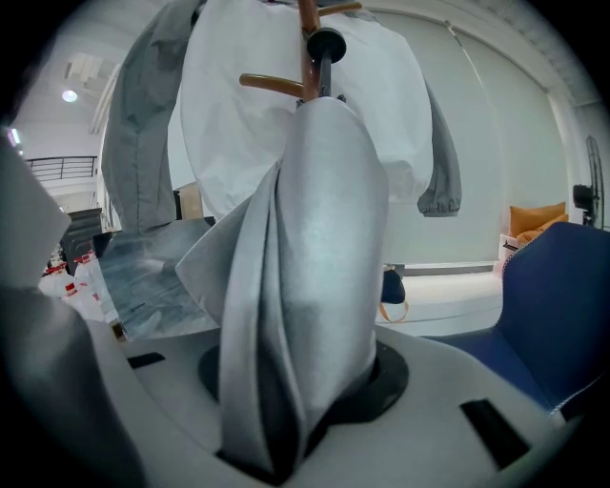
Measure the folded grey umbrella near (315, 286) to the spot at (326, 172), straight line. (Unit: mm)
55 millimetres
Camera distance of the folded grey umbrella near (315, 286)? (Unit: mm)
64 millimetres
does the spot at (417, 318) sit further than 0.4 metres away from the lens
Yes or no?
yes
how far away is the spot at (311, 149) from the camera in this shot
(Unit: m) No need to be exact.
0.06 metres
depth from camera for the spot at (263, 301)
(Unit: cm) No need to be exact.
6 centimetres
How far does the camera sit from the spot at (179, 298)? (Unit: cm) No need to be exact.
44 centimetres
